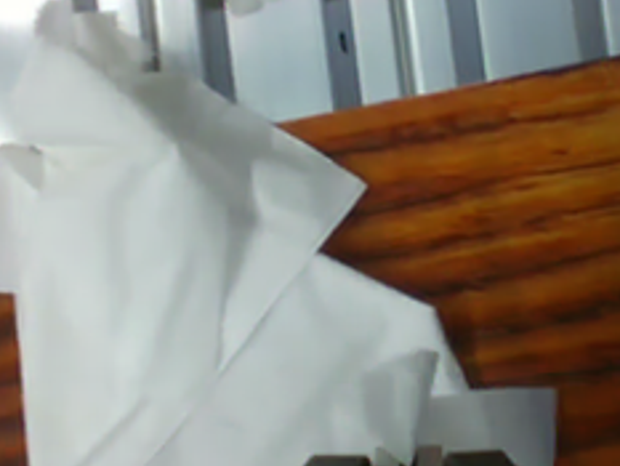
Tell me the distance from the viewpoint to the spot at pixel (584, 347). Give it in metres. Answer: 0.367 metres.
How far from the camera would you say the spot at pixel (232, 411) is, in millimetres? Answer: 368 millimetres.
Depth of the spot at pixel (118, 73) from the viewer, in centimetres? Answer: 35.7 centimetres.
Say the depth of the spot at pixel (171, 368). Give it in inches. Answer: 14.5 inches.
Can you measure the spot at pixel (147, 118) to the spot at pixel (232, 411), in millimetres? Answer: 92 millimetres.
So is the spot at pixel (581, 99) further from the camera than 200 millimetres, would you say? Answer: Yep.
